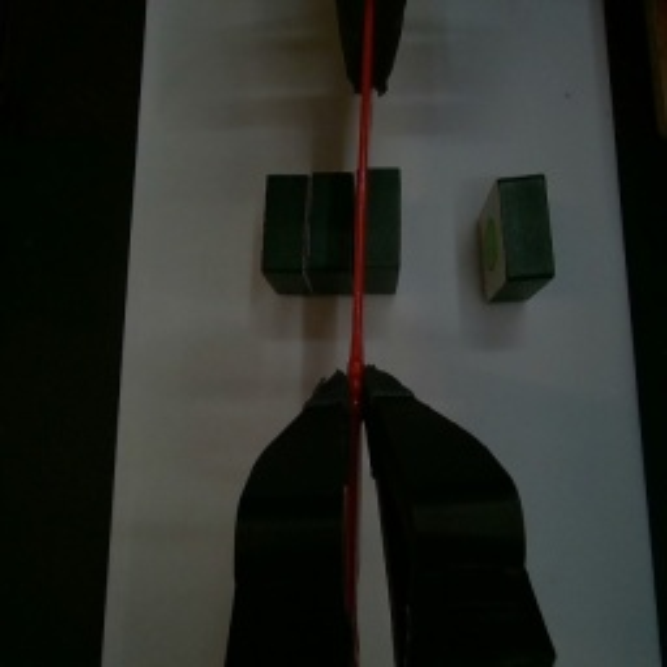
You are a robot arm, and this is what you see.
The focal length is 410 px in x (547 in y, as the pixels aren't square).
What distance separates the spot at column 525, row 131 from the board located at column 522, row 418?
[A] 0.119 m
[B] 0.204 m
[A] 0.119 m
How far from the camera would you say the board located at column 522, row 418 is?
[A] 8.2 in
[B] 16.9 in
[A] 8.2 in
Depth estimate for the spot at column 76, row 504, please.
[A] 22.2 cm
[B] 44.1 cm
[A] 22.2 cm
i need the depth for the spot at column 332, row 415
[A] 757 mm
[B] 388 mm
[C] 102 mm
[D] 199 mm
[C] 102 mm
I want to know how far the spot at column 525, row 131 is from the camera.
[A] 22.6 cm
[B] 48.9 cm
[A] 22.6 cm
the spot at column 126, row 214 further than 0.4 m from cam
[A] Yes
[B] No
[B] No
